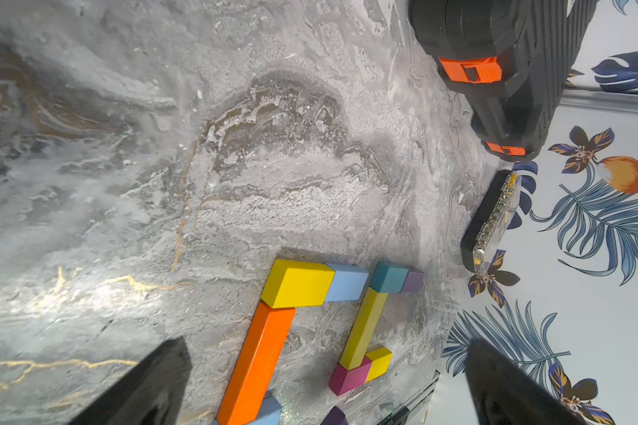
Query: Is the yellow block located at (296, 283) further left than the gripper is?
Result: Yes.
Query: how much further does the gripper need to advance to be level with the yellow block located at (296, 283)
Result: 4.1 in.
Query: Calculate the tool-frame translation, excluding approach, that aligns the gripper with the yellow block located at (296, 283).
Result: 0.9 in left / 2.7 in down.
